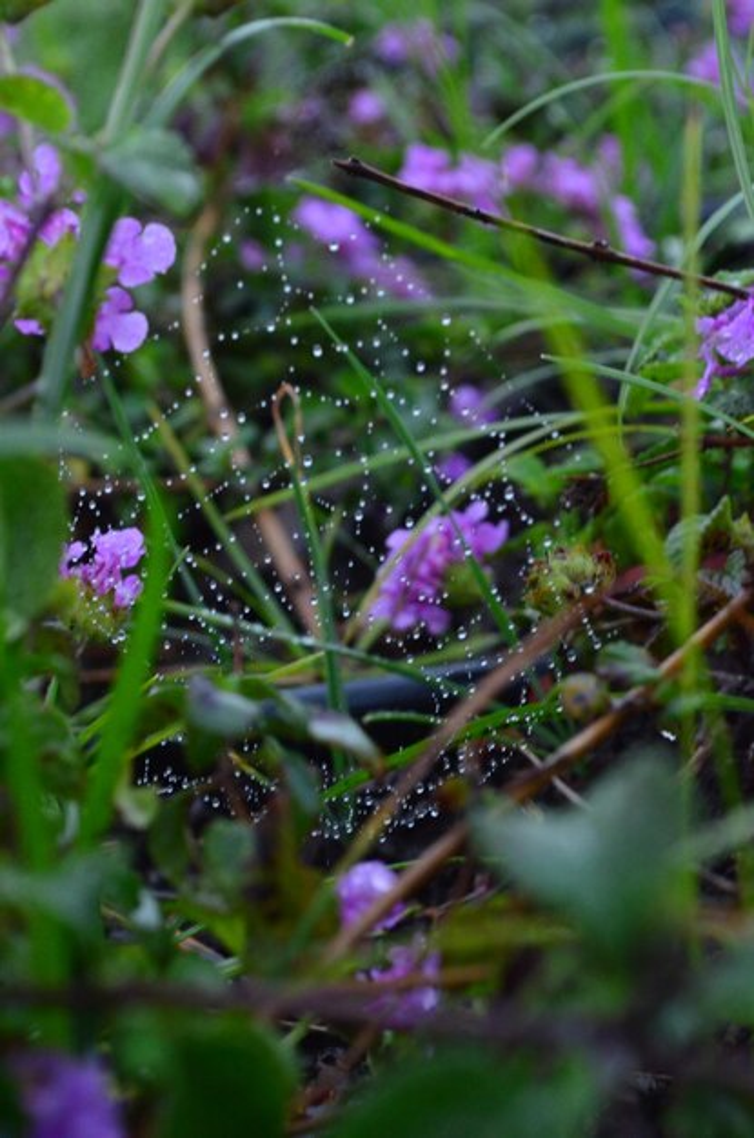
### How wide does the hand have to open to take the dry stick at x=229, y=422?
approx. 0.2 inches

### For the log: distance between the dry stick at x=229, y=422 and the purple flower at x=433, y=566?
approx. 4.4 inches

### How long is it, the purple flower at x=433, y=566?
approx. 1.0 inches

